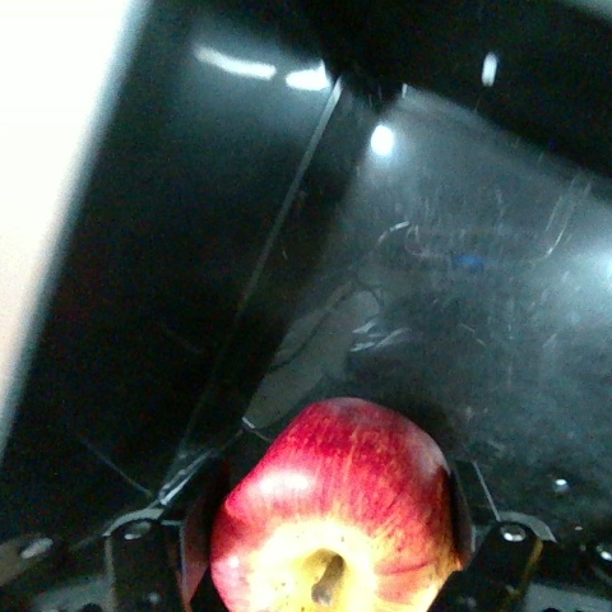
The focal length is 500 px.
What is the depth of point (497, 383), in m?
0.194
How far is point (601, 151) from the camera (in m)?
0.156
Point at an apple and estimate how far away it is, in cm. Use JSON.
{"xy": [335, 525], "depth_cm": 12.4}
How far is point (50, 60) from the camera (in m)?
0.223
